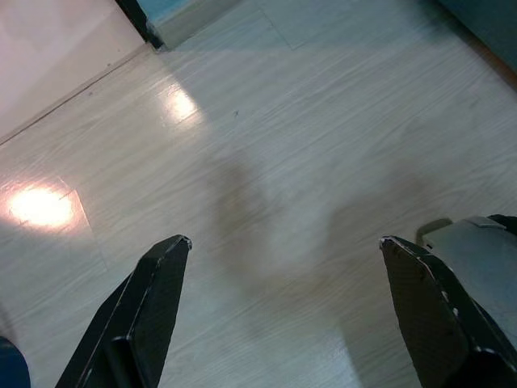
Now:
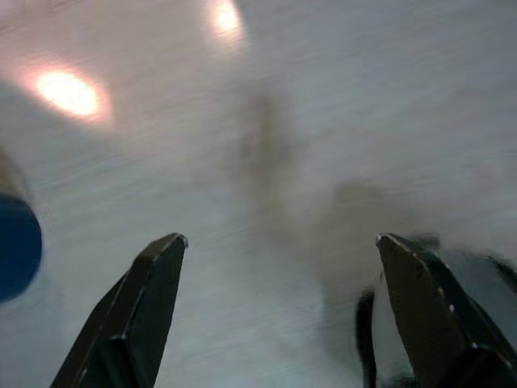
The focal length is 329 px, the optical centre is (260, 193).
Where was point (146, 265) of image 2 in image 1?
on the gripper
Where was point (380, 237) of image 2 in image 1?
on the gripper
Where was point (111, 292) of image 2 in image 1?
on the gripper
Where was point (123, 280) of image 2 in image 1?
on the gripper
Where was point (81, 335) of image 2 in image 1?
on the gripper
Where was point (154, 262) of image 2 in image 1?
on the gripper
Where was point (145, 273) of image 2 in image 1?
on the gripper
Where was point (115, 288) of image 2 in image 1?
on the gripper
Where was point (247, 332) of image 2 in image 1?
out of view
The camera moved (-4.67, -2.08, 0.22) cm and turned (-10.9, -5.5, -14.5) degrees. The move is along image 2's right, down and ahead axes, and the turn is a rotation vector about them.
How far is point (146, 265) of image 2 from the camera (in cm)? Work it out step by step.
In image 1: it moves with the camera, so can't triangulate
Depth by eye ≈ 8.1 cm
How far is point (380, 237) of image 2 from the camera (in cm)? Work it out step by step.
In image 1: it moves with the camera, so can't triangulate
Depth by eye ≈ 11.4 cm
